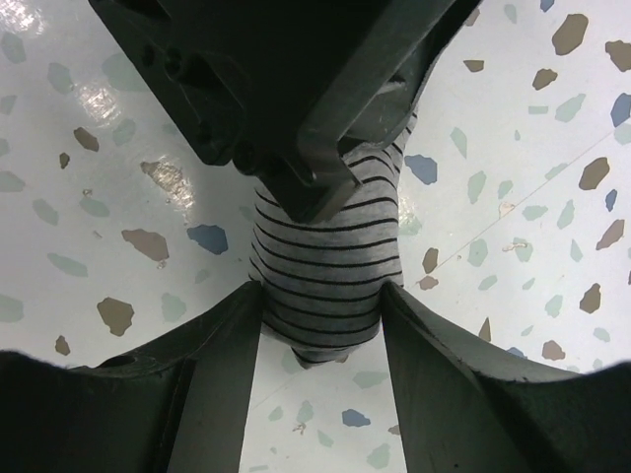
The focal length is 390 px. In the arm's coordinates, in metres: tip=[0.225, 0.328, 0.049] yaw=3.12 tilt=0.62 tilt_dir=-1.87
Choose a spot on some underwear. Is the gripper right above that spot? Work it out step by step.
Underwear: pixel (326, 261)
Spot straight below the gripper: (319, 289)
Error right in the picture ≈ 0.000 m
Error up in the picture ≈ 0.016 m
Picture right, in the arm's axes = (cos(yaw), sin(yaw)) = (cos(3.12), sin(3.12)) = (-1.000, 0.022)
Picture up, in the arm's axes = (-sin(yaw), cos(yaw)) = (-0.022, -1.000)
Move = error right * picture right + error up * picture up = 0.000 * (-1.000, 0.022) + 0.016 * (-0.022, -1.000) = (0.000, -0.016) m
New position = tip + move = (0.225, 0.328) + (0.000, -0.016) = (0.225, 0.312) m
Length of the move = sqrt(0.000^2 + (-0.016)^2) = 0.016 m
Lined up (within 0.02 m)? 0.016 < 0.02, so yes
